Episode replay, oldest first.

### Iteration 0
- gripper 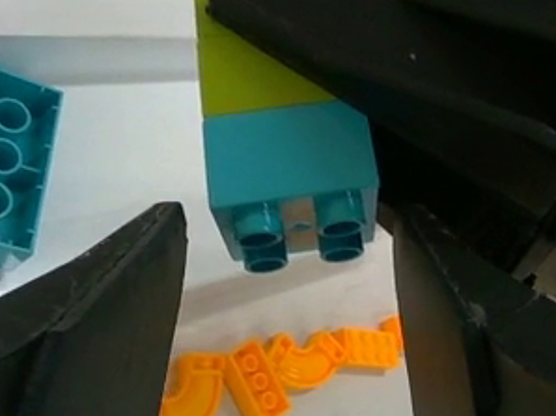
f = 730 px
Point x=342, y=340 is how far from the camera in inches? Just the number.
13.0
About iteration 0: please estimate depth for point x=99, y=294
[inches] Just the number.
3.8
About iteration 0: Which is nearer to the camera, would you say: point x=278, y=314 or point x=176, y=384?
point x=176, y=384

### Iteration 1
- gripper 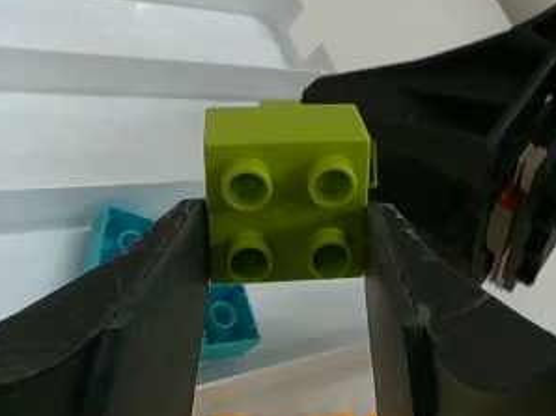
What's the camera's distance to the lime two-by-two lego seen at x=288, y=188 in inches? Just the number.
5.6
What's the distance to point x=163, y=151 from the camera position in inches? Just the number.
16.3
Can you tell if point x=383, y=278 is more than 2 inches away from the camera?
yes
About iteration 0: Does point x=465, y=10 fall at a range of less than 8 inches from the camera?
yes

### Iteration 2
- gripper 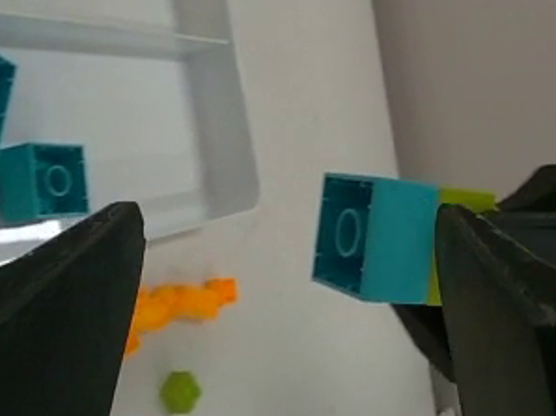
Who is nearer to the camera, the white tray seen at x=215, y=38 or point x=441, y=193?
point x=441, y=193
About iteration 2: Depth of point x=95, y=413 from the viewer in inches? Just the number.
4.8

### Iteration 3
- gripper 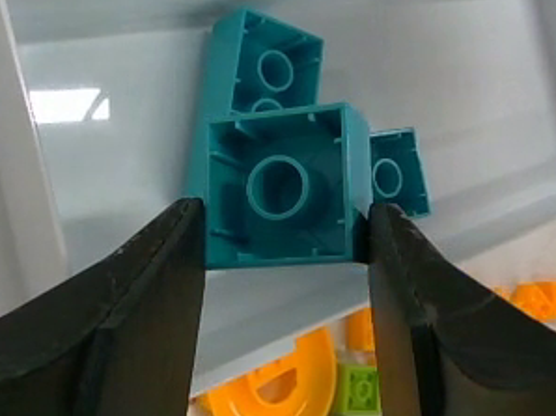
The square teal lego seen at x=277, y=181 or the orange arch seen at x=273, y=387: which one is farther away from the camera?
orange arch

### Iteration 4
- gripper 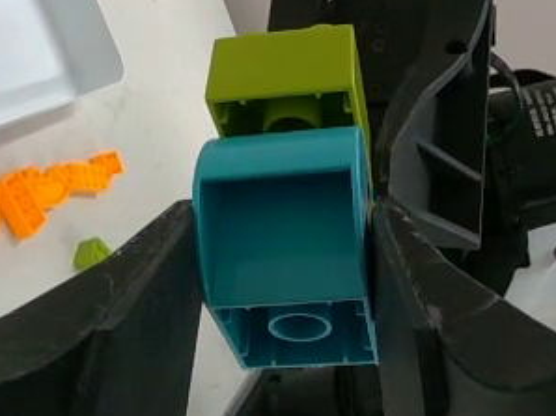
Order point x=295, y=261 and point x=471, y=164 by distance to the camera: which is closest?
point x=295, y=261

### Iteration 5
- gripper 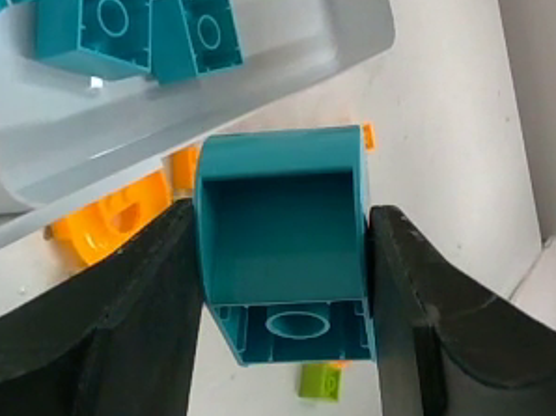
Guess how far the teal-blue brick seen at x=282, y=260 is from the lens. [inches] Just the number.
5.6
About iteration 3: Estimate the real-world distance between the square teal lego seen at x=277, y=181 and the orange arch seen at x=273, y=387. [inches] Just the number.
3.9
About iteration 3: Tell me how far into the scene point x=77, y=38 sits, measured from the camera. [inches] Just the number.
8.4
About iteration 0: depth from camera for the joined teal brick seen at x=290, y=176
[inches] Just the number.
5.4
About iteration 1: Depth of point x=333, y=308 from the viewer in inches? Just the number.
16.5
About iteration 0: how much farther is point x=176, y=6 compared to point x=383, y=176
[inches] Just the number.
7.1
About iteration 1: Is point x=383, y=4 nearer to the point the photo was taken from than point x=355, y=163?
no
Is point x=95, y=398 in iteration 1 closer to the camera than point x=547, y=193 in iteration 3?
yes
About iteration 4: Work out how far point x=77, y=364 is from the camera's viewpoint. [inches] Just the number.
2.9
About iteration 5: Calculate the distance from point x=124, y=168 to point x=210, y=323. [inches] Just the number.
4.2
